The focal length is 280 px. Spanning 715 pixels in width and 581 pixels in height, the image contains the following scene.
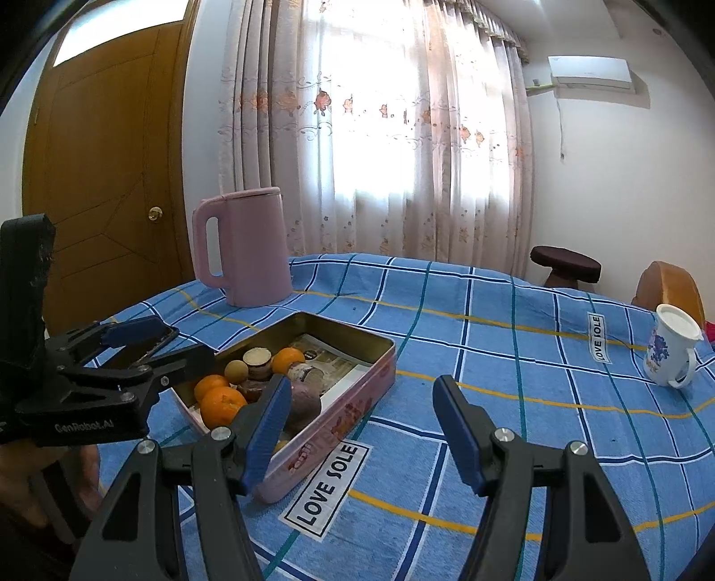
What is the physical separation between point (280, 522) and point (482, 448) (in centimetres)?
16.1

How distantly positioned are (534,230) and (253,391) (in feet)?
8.584

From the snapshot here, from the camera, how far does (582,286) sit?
1645 mm

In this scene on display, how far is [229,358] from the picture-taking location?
0.899 feet

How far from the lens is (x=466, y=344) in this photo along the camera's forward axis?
0.348 m

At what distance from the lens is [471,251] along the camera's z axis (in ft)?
5.638

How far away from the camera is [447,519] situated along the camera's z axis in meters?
0.143

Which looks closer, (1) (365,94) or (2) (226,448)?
(2) (226,448)

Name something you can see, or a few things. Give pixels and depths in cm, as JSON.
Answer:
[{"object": "tin", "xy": [352, 330], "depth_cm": 31.3}]

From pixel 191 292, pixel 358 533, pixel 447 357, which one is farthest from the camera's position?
pixel 191 292

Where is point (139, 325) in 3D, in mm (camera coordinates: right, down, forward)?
(-179, 14, 169)

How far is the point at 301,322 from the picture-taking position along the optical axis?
1.171ft

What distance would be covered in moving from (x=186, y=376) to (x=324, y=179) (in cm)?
111.3

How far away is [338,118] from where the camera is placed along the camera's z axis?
99.5 centimetres

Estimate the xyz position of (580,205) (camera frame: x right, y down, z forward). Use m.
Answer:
(1.876, -0.873, 1.652)

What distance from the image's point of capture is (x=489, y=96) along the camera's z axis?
4.599 ft

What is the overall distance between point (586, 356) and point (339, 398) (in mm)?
355

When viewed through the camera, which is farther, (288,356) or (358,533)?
(288,356)
